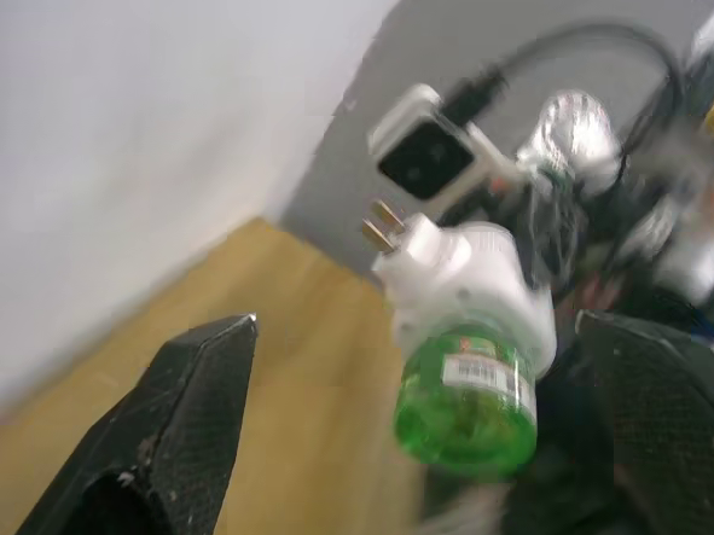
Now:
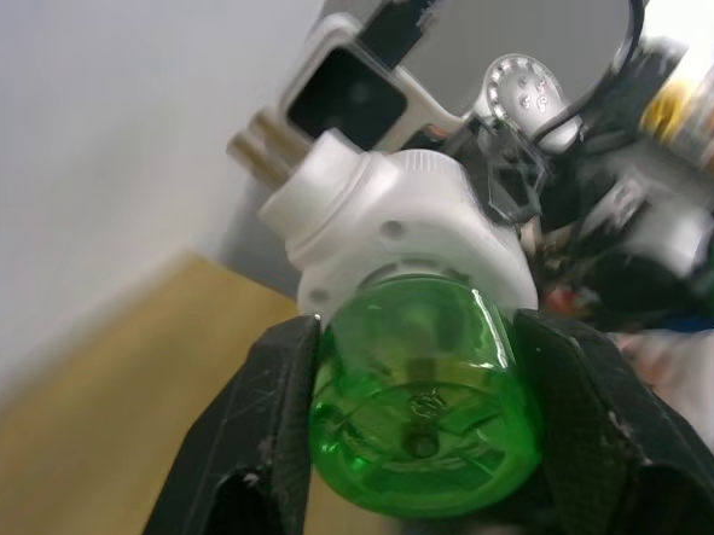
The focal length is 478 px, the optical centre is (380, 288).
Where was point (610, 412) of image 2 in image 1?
on the gripper
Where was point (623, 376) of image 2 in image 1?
on the gripper
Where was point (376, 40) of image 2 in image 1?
moved
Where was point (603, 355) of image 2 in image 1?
on the gripper
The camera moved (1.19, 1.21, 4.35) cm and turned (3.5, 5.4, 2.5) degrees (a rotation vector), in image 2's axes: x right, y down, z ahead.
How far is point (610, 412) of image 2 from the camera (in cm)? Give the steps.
Match in image 1: it moves with the camera, so can't triangulate
Estimated depth ≈ 6.3 cm
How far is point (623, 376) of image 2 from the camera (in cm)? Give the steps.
Match in image 1: it moves with the camera, so can't triangulate
Estimated depth ≈ 6.9 cm
